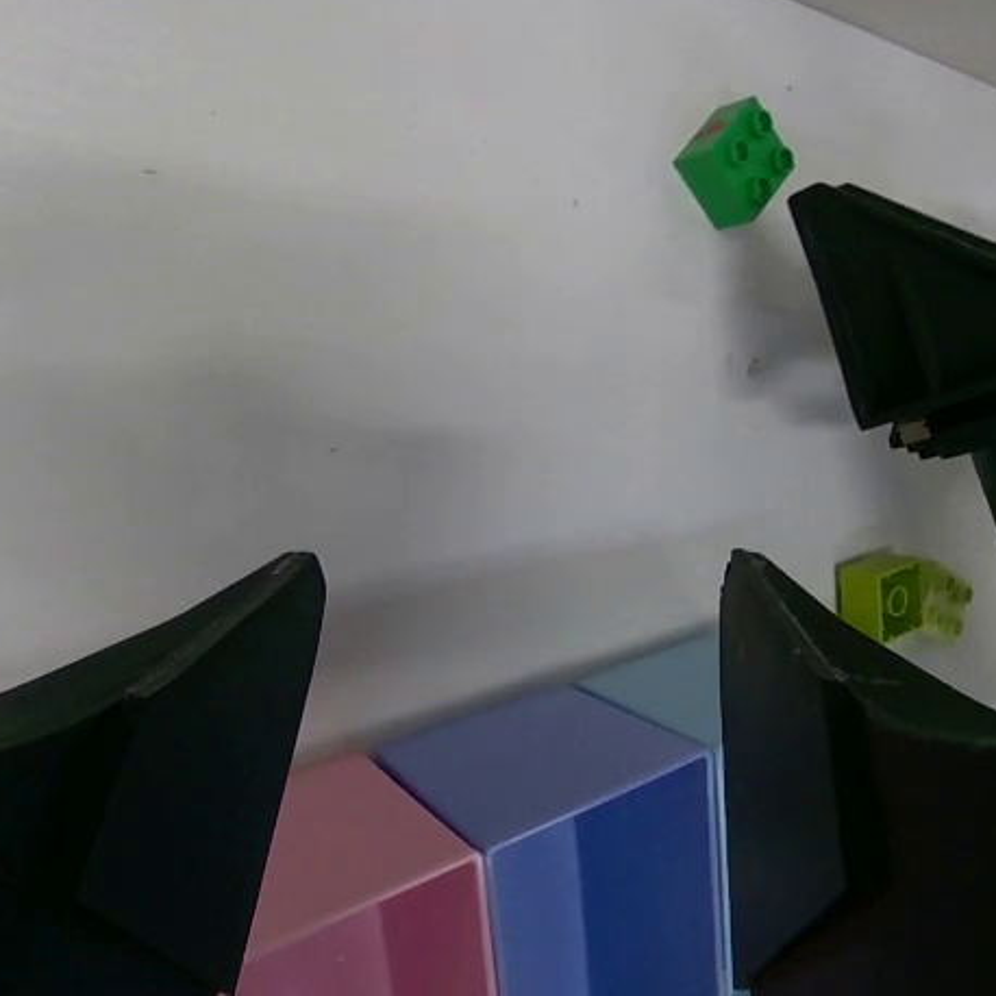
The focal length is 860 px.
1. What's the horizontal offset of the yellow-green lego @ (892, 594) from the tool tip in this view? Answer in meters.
0.166 meters right
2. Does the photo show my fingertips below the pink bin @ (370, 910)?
no
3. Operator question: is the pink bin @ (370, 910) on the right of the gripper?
no
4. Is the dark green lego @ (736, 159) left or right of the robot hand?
right
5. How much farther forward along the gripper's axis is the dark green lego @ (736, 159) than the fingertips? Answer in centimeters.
approx. 19.3 centimeters
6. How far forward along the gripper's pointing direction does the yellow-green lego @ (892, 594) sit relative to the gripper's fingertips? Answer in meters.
approx. 0.116 meters
